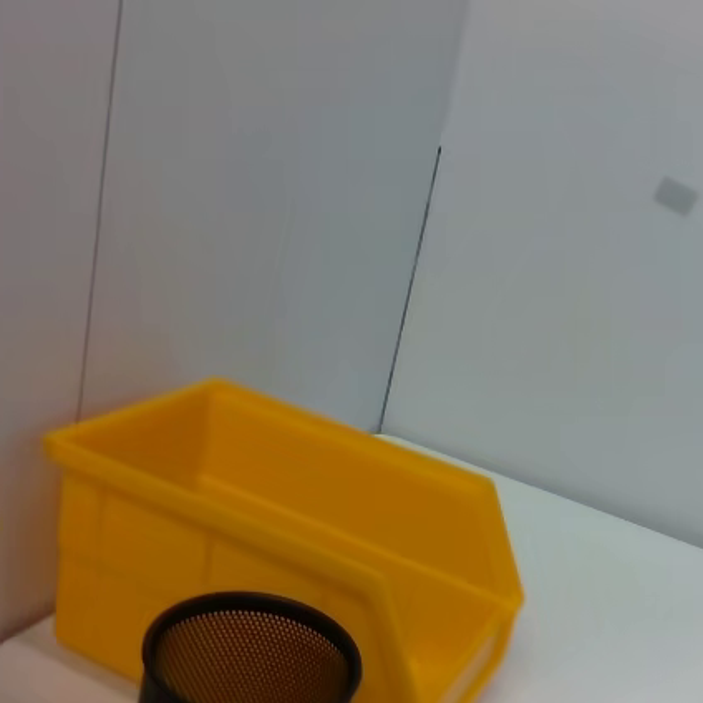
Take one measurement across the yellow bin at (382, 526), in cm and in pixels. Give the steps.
Physical span ~ 23.7 cm
Opposite edges: (61, 499), (499, 659)
Span in the image = sqrt((499 - 61)**2 + (659 - 499)**2) = 466 px
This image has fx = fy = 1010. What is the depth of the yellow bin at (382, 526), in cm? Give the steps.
Depth = focal length * physical span / span in the image = 1010 * 23.7 / 466 = 51.4 cm
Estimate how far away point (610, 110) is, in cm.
78.4
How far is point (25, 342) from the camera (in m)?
0.471
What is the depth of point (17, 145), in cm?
42.9
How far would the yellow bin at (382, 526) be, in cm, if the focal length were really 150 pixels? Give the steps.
Depth = focal length * physical span / span in the image = 150 * 23.7 / 466 = 7.6 cm
